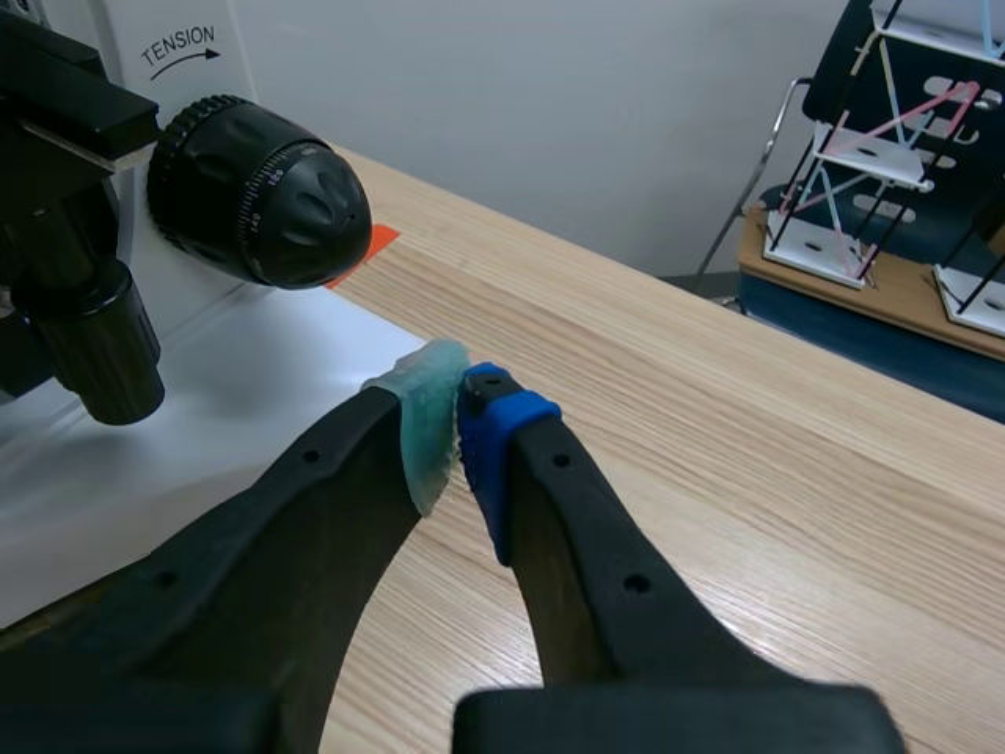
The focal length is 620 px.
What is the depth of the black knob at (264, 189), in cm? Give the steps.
Actual size ≈ 5.1 cm
Edge pixels: (225, 270), (297, 125)
Size in pixels = √((297 - 225)² + (270 - 125)²) = 162 px
Distance from the camera = focal length · actual size / size in pixels = 620 · 5.1 / 162 = 19.5 cm
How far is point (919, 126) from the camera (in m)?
0.858
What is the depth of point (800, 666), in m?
0.250
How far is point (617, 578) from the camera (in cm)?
6.7
